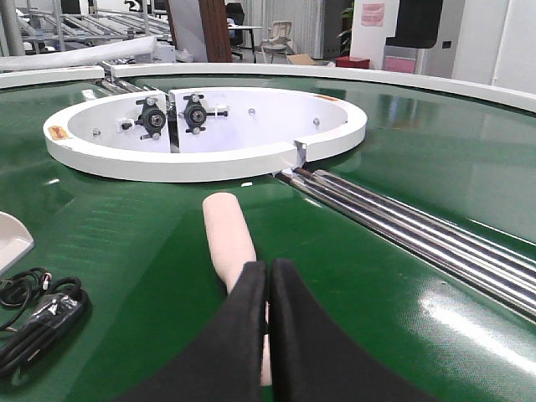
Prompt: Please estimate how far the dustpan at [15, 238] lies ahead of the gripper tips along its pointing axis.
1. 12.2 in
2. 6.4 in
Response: 1

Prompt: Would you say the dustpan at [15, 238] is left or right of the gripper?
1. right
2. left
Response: 2

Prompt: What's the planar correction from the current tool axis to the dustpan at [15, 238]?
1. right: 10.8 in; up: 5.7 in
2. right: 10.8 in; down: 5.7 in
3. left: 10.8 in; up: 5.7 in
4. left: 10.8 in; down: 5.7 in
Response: 4

